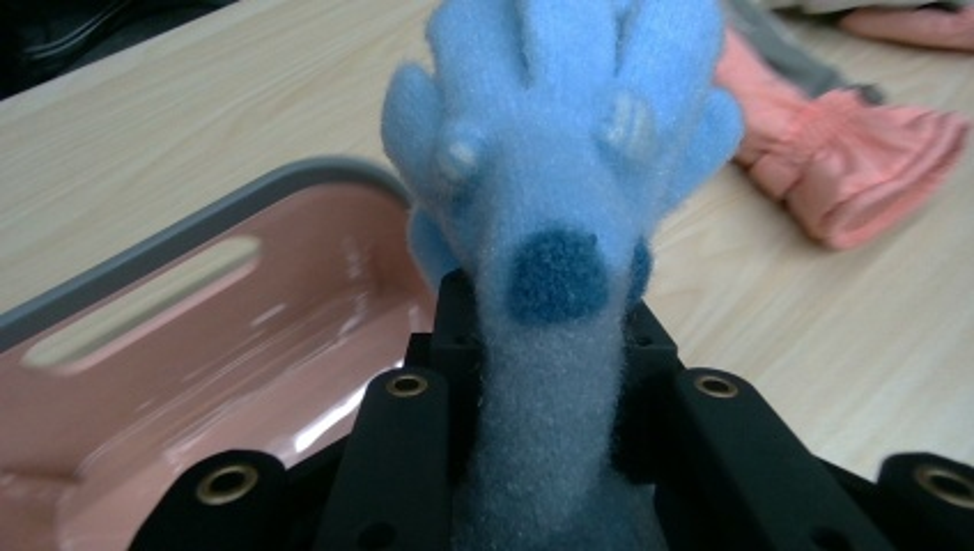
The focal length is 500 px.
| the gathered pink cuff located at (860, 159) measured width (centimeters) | 7.9 |
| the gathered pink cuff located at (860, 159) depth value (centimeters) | 24.1 |
